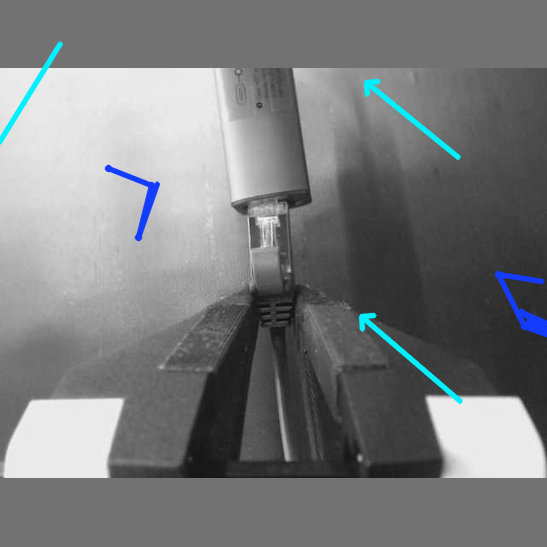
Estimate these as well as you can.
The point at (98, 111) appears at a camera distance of 26.6 cm.
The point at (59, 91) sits 27.1 cm from the camera.
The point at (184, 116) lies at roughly 25.9 cm from the camera.
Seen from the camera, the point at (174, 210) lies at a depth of 24.9 cm.
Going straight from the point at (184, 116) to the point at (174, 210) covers 4.6 cm.
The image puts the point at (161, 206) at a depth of 25.1 cm.
